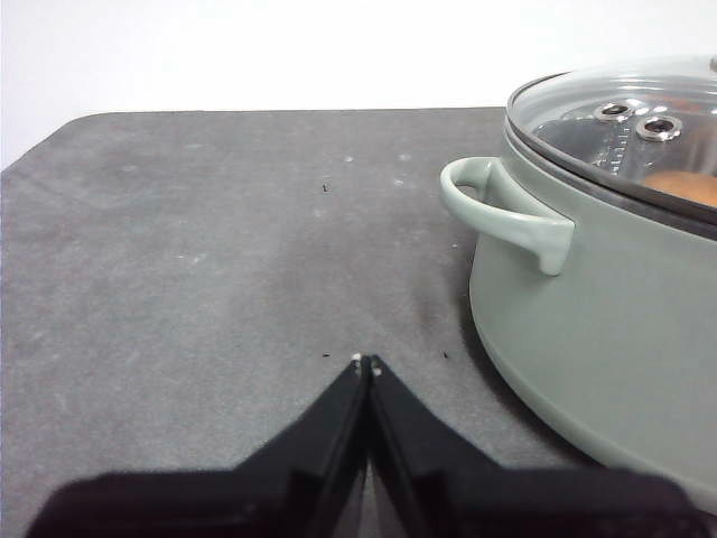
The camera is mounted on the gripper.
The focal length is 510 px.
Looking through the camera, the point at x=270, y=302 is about 36 centimetres away.
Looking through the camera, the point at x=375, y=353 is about 31 centimetres away.
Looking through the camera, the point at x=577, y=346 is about 21 centimetres away.
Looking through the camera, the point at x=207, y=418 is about 27 centimetres away.
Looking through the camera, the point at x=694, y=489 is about 20 centimetres away.
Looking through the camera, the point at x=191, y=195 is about 50 centimetres away.
